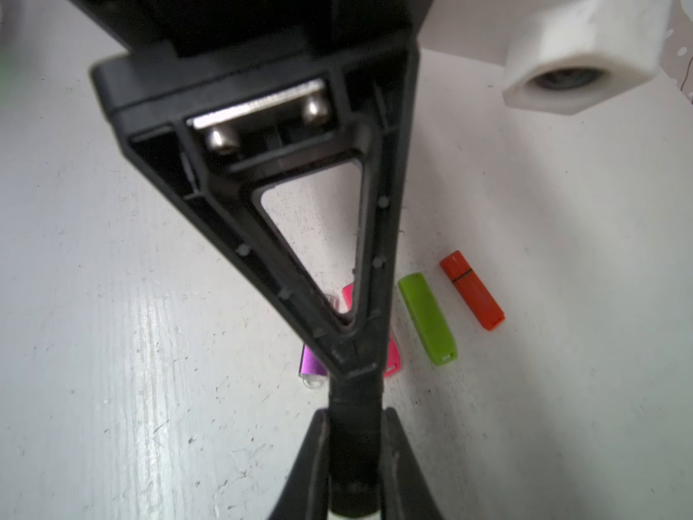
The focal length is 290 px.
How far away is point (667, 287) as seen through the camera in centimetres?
24.0

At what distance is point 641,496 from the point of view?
0.178 meters

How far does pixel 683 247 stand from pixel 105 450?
45.7 cm

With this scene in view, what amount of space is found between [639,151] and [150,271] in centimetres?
46.2

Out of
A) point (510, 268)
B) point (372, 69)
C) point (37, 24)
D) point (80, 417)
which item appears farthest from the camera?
point (37, 24)

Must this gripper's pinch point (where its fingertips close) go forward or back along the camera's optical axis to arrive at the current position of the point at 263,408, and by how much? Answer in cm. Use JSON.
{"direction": "forward", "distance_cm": 7.4}

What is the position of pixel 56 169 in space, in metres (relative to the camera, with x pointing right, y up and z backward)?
(-0.200, 0.058, -0.206)

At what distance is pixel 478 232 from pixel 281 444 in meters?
0.197

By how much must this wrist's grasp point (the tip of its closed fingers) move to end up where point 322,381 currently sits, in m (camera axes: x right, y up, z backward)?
(-0.018, -0.019, -0.083)

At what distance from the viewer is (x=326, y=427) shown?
3.36 inches

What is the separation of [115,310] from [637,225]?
0.417 meters

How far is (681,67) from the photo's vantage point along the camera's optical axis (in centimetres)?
37.2

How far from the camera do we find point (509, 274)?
0.223 m

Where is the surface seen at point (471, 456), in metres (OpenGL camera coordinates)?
(0.075, -0.110, -0.174)

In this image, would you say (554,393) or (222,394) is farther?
(554,393)

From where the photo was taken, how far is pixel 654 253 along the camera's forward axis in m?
0.251

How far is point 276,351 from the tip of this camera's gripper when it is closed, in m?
0.097

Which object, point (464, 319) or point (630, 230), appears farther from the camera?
point (630, 230)

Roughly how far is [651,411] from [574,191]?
6.75 inches

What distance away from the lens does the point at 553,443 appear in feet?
0.600

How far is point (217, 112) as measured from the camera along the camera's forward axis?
5.8 centimetres

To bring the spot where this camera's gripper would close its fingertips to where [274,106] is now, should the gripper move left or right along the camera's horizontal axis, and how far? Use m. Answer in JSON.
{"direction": "left", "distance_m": 0.018}

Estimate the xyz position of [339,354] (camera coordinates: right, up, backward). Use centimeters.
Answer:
(-0.2, -2.5, -8.5)

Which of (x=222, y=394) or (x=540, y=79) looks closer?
(x=540, y=79)

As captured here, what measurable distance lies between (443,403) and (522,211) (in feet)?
0.545

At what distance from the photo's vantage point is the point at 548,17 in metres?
0.075

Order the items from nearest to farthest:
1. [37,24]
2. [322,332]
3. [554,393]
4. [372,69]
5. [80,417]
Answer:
[372,69] < [322,332] < [80,417] < [554,393] < [37,24]
